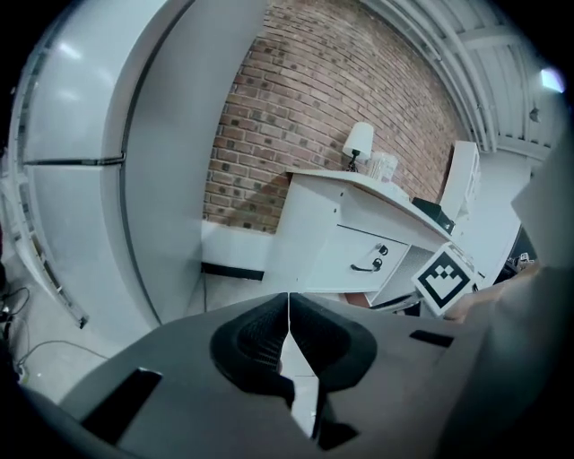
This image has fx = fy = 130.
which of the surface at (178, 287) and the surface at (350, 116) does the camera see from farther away The surface at (350, 116).
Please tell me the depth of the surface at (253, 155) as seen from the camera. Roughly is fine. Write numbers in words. Six hundred ninety-one millimetres.
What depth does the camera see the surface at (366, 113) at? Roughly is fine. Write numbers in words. Six hundred eighty-three millimetres.
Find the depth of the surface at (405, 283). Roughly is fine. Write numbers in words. Seven hundred forty-one millimetres.
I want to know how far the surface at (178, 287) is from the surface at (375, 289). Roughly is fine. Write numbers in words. Eight hundred three millimetres.
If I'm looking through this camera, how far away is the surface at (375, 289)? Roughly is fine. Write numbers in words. Four hundred thirty-two millimetres.
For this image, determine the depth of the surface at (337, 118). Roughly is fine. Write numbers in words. Six hundred seventy-nine millimetres.
